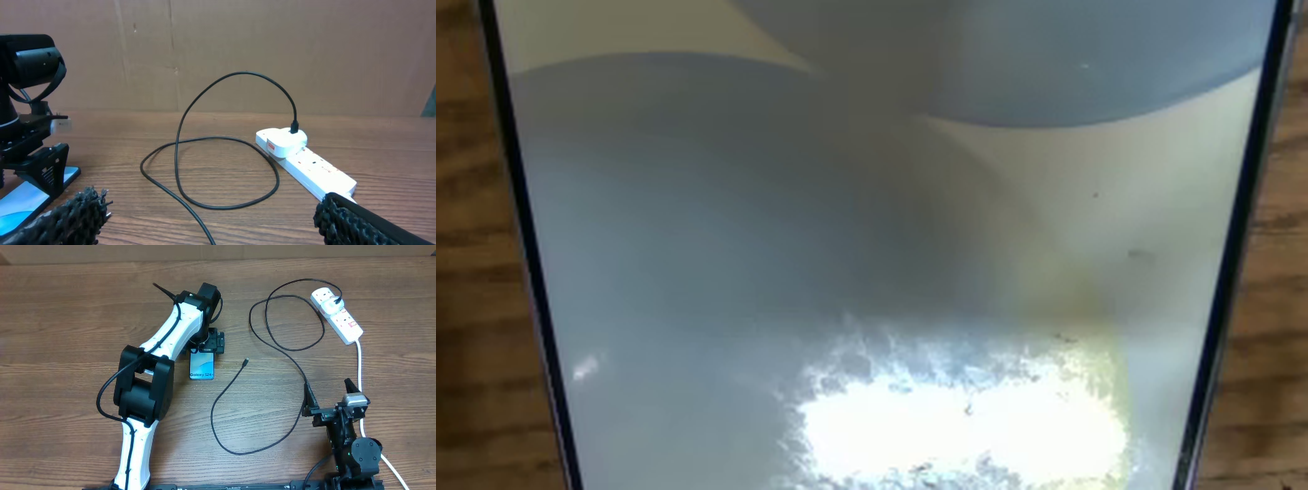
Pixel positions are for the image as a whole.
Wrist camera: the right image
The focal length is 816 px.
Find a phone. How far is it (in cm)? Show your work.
Pixel: (886, 316)
Opposite edges: (532, 287), (1234, 287)
Size in pixels = 1234 - 532 = 702 px
Real size ≈ 7.5 cm
Depth = focal length × real size / size in pixels = 816 × 7.5 / 702 = 8.7 cm
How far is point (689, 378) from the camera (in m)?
0.092
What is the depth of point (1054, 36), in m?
0.075
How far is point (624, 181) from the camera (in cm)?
8.2
